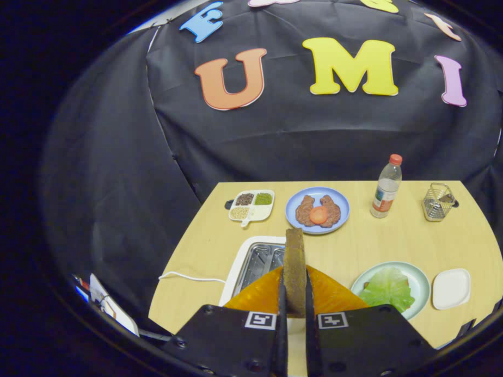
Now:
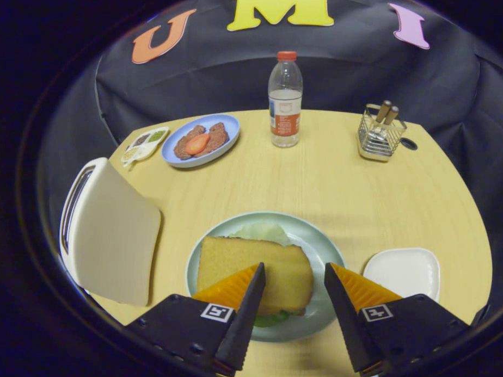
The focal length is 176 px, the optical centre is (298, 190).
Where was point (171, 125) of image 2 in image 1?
[275, 190]
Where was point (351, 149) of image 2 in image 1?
[420, 214]
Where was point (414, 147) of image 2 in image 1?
[457, 204]
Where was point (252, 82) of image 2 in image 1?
[337, 151]
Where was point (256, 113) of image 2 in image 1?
[346, 184]
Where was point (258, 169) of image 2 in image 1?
[370, 235]
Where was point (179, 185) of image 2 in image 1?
[314, 247]
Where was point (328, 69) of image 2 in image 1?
[394, 140]
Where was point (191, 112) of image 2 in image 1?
[280, 174]
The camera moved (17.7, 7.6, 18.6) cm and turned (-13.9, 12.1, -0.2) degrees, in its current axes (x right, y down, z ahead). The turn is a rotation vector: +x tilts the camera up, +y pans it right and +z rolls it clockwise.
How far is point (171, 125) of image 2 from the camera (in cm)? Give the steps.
Same point in image 1: (275, 190)
Lens distortion: too large to triangulate
Depth by eye ~ 42.8 cm
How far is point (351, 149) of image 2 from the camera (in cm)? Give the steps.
Same point in image 1: (420, 214)
Lens distortion: too large to triangulate
Depth by eye ~ 37.9 cm
